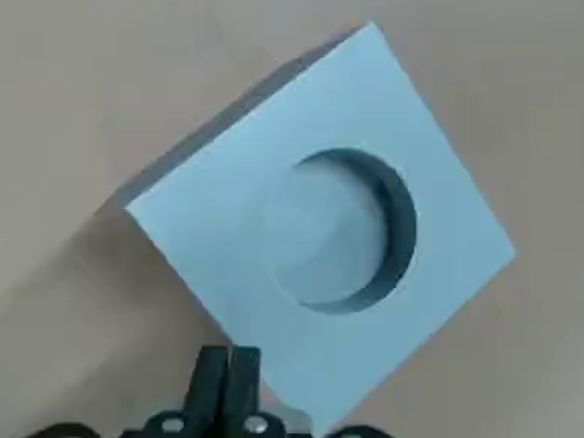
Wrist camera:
### I'd like to know the distance between the block at <322, 217> and the spot at pixel <384, 388>. Report lengths in cm. Answer in JSON.
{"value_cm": 12.3}

### distance camera the block at <322, 217>
Report lengths in cm. Answer in JSON.
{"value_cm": 18.8}

### For this image, determine the depth of the spot at pixel <302, 82>. Report lengths in cm. Answer in JSON.
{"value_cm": 16.8}

### What's the range from the camera to the spot at pixel <566, 335> in cm? Answer in JSON.
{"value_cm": 30.6}

### how far is the spot at pixel <558, 314> from the spot at pixel <566, 335> in real life
Report lengths in cm. Answer in JSON.
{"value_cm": 1.2}

